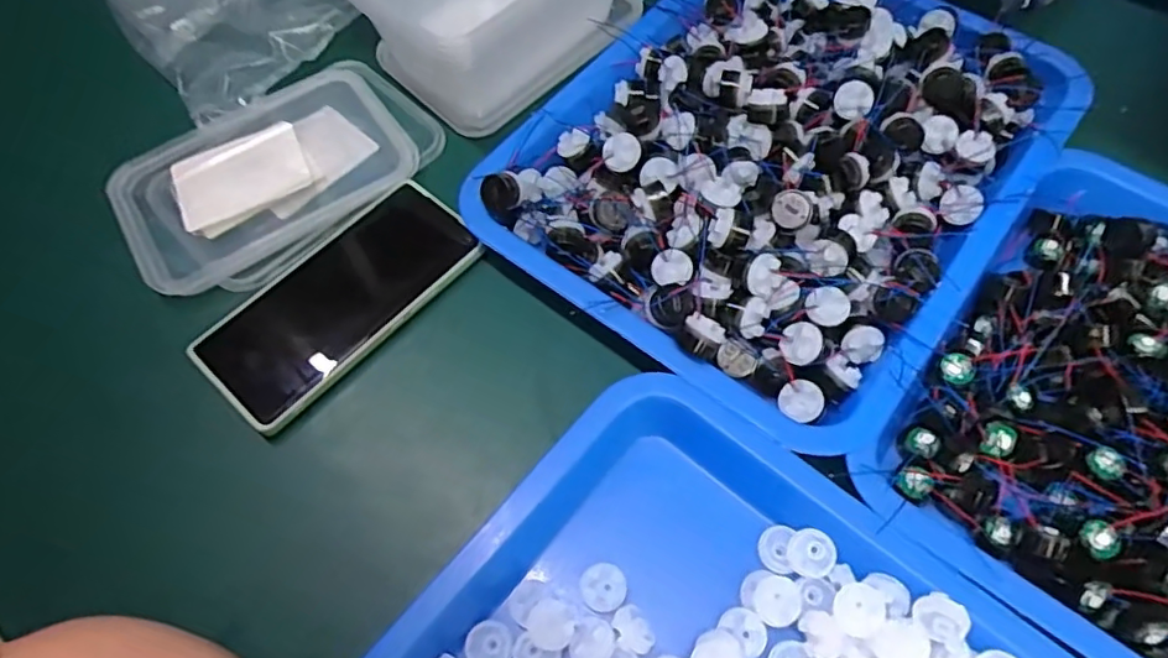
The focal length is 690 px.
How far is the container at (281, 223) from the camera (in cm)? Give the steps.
Endpoints: (130, 253), (428, 115)
Actual size: about 20.7 cm
Size in the image = sqrt((428 - 130)^2 + (253 - 115)^2) = 328 px
Depth = focal length * actual size / size in the image = 690 * 20.7 / 328 = 43.5 cm
